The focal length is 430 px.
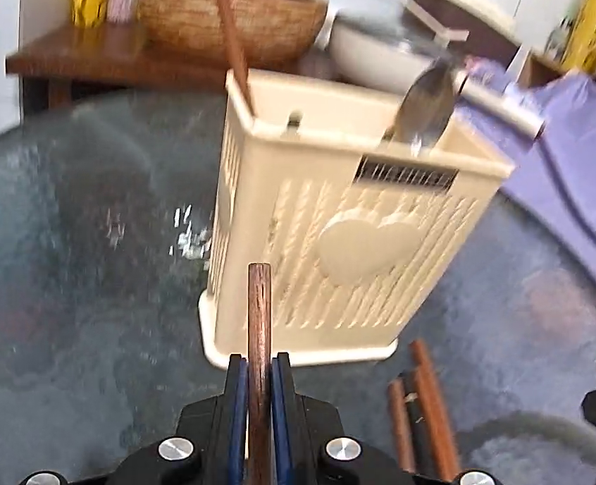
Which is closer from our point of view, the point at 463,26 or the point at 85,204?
the point at 85,204

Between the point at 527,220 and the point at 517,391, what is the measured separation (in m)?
0.334

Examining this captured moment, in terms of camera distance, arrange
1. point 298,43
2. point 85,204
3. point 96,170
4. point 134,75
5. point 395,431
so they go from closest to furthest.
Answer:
1. point 395,431
2. point 85,204
3. point 96,170
4. point 134,75
5. point 298,43

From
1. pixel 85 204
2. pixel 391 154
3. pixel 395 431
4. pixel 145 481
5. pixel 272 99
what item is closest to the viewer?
pixel 145 481

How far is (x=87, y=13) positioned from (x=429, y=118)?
91.9cm

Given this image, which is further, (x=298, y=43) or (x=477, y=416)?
(x=298, y=43)

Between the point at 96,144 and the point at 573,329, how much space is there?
1.803 feet

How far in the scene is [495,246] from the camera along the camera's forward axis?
0.468 meters

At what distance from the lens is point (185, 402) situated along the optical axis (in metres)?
0.228

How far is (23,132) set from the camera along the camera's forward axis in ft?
1.342

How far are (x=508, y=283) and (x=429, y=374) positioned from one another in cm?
19.3

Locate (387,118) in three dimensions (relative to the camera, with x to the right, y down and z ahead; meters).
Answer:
(0.054, -0.073, 0.244)

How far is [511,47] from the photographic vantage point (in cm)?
90.9

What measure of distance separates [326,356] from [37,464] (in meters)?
0.187

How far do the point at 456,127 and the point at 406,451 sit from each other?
0.644 ft

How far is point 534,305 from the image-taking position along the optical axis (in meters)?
0.398

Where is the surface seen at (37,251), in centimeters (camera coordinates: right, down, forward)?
(-19.5, 0.6, 28.3)

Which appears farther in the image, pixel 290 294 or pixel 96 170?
pixel 96 170

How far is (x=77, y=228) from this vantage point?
314 mm

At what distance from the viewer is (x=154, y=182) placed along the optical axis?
39.3 centimetres

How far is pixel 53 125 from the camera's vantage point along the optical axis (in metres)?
0.434

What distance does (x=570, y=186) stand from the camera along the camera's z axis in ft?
2.343

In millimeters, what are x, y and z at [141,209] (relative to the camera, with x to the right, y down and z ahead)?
(-134, -30, 356)
